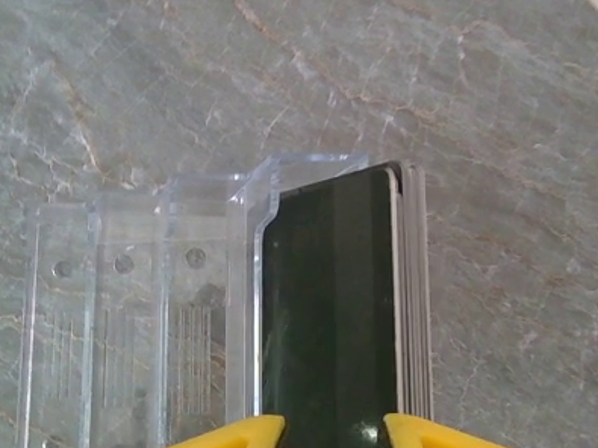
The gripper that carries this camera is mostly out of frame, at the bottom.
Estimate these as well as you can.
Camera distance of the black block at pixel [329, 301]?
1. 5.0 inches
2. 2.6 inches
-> 1.
